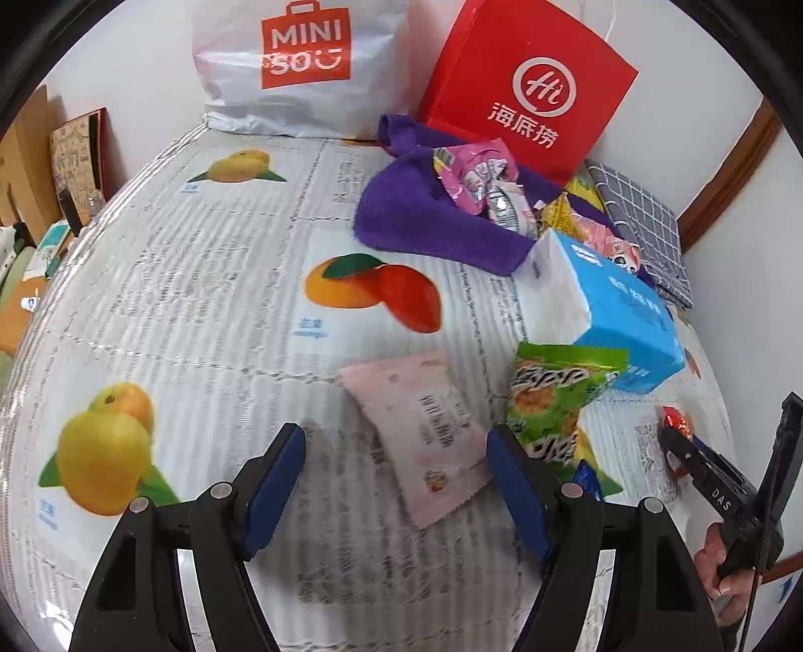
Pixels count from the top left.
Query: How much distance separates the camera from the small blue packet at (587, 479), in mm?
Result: 126 mm
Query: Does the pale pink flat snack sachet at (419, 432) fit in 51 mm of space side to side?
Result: yep
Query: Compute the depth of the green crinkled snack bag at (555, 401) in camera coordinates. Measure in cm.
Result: 12.6 cm
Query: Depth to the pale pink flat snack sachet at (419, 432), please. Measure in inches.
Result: 4.8 in
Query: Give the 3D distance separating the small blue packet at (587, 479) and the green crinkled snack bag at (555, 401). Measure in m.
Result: 0.051 m
